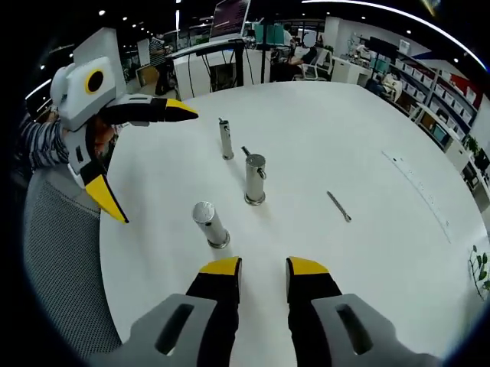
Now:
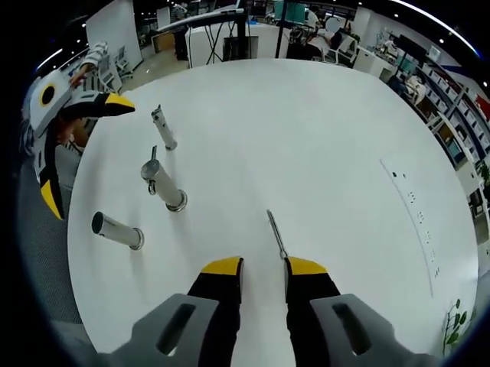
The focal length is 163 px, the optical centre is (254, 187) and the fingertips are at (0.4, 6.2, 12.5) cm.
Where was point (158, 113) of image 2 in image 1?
[226, 124]
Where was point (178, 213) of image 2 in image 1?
[259, 207]
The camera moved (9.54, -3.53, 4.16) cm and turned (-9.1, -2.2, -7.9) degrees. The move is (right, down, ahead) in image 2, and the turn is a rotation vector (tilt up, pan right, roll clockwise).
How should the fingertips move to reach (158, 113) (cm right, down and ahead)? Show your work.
In image 1: (226, 124)
Lens distortion: too large to triangulate
Depth ≈ 15.1 cm
Right of the camera ≈ -11.1 cm
Down from the camera ≈ -8.6 cm
From the fingertips = (right, down, depth) - fingertips = (-11.1, -8.6, 15.1) - (0.4, 6.2, 12.5) = (-11.5, -14.8, 2.6) cm
Between the fingers? no
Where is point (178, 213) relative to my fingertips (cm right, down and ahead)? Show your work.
In image 1: (259, 207)
Lens distortion: too large to triangulate
Depth ≈ 16.2 cm
Right of the camera ≈ -8.2 cm
Down from the camera ≈ 2.9 cm
From the fingertips = (right, down, depth) - fingertips = (-8.2, 2.9, 16.2) - (0.4, 6.2, 12.5) = (-8.6, -3.3, 3.7) cm
Between the fingers? no
